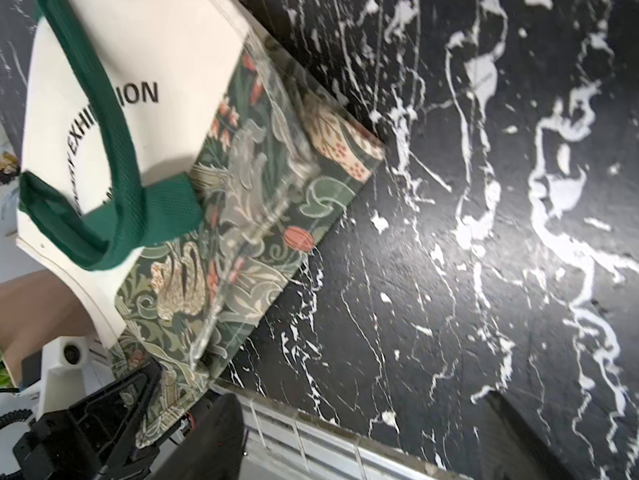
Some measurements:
how much to nudge the hand left or right for the bag at (134, 62)
Measure in cm. left by 15.5
What is the remaining forward travel for the fingers to reach the bag at (134, 62)? Measure in cm. 19.7
How much should the hand move up or down, in its own frame, to line up with the bag at (134, 62)? Measure in cm. up by 5.2
